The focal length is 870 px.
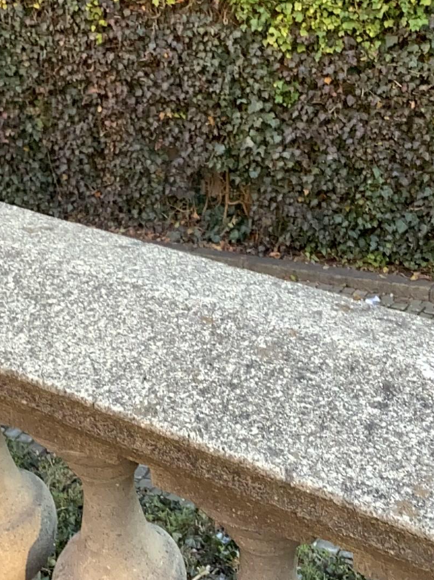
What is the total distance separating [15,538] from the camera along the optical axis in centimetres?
135

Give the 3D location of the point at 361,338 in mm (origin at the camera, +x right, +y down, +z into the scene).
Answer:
(154, 52, 926)

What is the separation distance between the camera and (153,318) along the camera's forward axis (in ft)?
3.16

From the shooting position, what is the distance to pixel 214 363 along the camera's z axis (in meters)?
0.89

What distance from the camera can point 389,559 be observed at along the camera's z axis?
80cm

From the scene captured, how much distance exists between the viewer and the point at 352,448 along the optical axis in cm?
78

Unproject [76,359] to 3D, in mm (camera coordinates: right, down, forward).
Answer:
(-148, 73, 909)

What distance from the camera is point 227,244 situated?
1216mm

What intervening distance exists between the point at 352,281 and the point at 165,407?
1.19 feet

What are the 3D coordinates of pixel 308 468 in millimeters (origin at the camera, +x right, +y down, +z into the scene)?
(81, 158, 763)

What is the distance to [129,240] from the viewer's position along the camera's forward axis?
1.16 metres

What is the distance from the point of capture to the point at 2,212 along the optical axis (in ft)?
4.02

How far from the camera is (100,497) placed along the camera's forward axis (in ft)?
3.93
